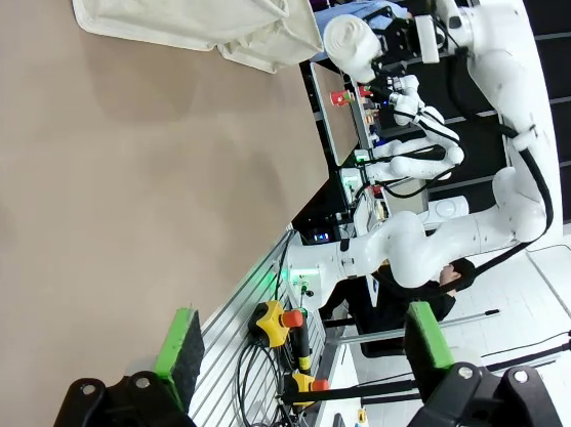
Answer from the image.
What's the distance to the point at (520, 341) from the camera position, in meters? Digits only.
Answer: 2.567
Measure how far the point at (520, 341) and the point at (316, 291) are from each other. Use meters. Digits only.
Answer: 2.588
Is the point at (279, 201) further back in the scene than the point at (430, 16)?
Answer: yes
